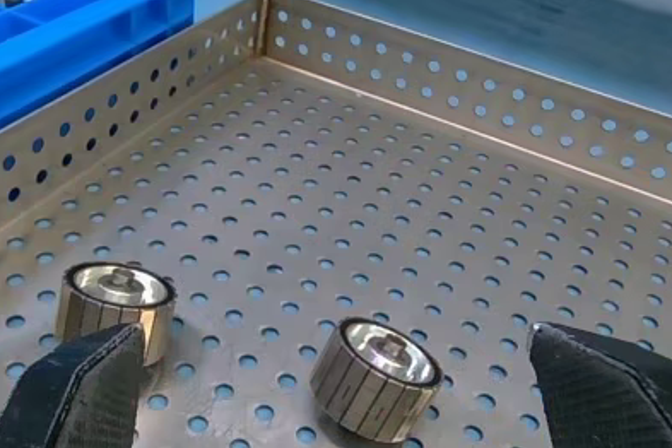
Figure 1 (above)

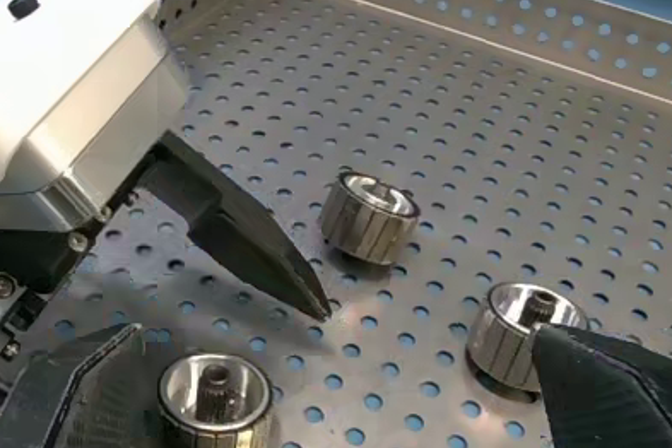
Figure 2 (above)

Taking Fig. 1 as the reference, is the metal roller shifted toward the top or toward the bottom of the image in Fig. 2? toward the top
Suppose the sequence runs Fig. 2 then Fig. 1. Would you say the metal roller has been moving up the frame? no
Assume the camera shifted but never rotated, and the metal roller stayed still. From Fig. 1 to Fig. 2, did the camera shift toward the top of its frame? no
